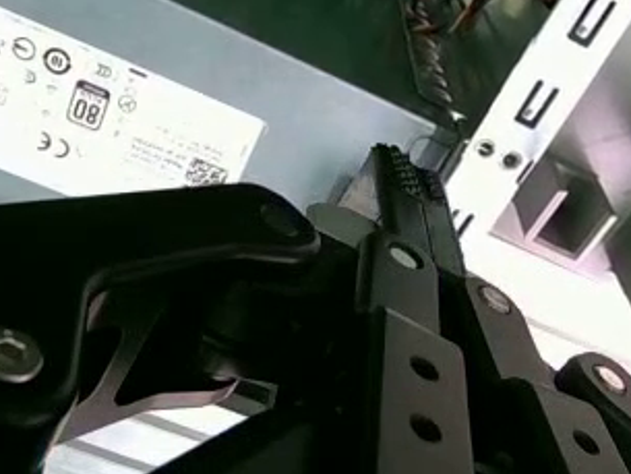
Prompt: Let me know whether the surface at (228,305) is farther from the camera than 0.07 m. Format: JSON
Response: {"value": true}

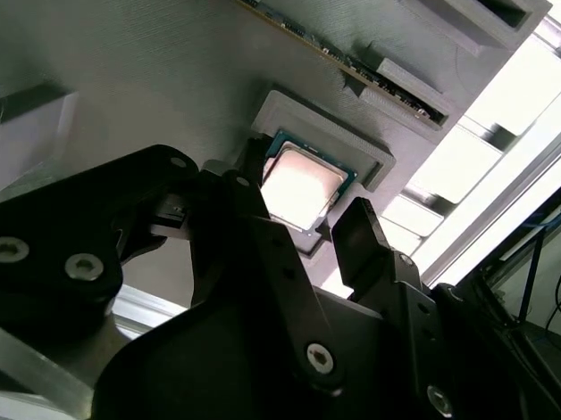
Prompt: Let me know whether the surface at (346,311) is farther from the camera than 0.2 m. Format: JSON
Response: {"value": false}

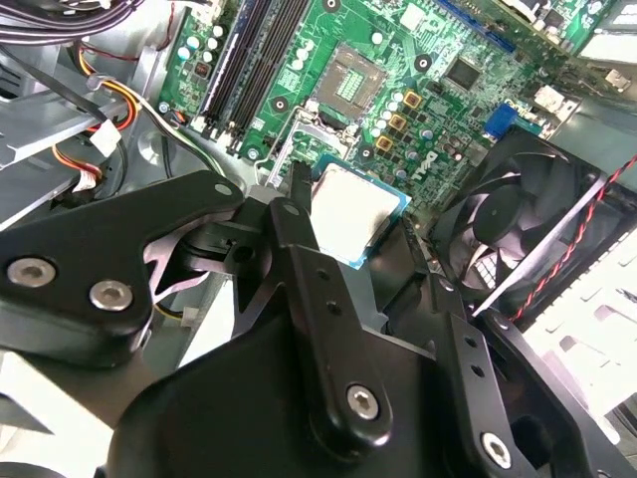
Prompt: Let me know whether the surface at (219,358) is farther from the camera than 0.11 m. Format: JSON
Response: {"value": false}

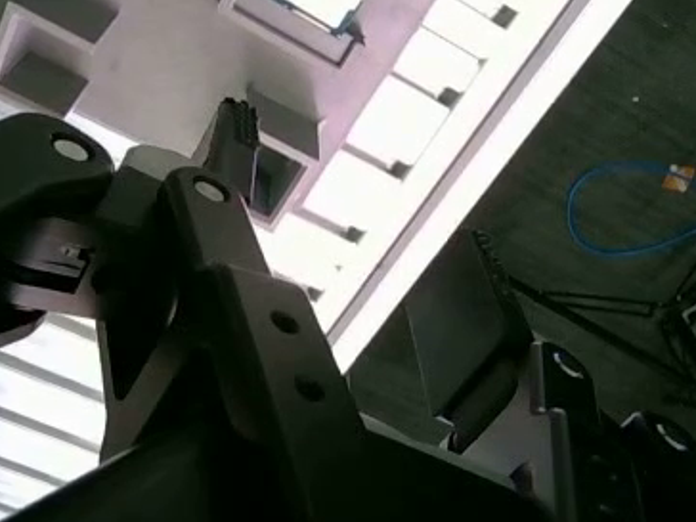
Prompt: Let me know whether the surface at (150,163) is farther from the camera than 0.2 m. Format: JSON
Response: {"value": false}

